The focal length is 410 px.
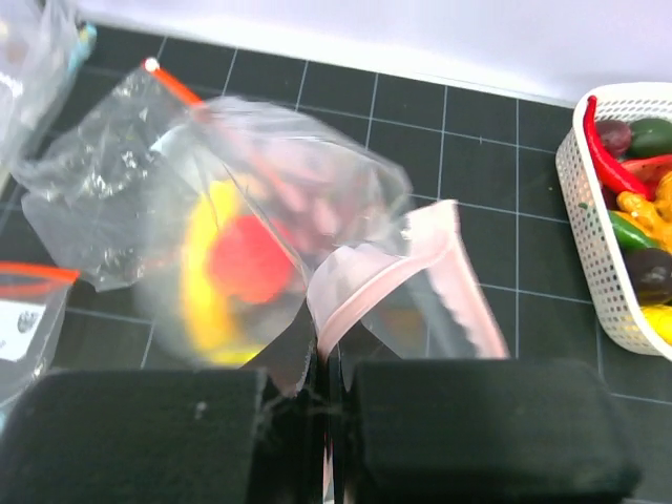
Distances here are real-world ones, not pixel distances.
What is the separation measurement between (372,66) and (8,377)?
562mm

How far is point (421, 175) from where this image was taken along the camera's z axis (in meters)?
0.548

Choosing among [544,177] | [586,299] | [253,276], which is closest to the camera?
[253,276]

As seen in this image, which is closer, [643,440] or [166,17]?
[643,440]

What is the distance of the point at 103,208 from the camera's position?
18.24 inches

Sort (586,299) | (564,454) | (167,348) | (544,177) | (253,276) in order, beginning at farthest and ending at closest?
(544,177)
(586,299)
(167,348)
(253,276)
(564,454)

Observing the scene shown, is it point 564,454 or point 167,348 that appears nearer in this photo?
point 564,454

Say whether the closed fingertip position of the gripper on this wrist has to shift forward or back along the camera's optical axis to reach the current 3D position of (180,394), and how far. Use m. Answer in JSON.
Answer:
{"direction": "back", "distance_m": 0.116}

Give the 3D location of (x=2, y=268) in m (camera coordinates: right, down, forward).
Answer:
(-0.331, 0.014, 0.404)

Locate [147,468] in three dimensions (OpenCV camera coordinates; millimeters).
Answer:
(-14, 15, 29)

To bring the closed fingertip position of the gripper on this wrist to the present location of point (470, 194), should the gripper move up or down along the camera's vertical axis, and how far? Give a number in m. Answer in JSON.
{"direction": "up", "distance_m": 0.097}

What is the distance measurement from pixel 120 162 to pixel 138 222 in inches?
3.38

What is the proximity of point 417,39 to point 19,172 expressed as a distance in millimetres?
522

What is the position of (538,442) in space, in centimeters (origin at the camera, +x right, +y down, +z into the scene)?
(1.5, 1.4, 3.0)

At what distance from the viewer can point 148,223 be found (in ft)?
1.540

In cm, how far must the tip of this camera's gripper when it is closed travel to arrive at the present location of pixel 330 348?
5.0

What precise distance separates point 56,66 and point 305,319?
58.2 cm

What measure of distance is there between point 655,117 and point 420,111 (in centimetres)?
31.2

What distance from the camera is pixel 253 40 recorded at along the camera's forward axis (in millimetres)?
586

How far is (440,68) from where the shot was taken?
595 mm

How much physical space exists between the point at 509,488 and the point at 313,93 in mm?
597

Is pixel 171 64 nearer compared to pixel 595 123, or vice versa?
pixel 595 123

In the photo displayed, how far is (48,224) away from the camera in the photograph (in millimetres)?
440

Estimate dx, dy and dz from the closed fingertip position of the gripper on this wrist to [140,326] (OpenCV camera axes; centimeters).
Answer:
(-21.4, 6.1, 30.4)

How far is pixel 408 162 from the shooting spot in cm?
55.3

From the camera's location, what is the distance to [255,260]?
0.216m

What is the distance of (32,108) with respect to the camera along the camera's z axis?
19.53 inches
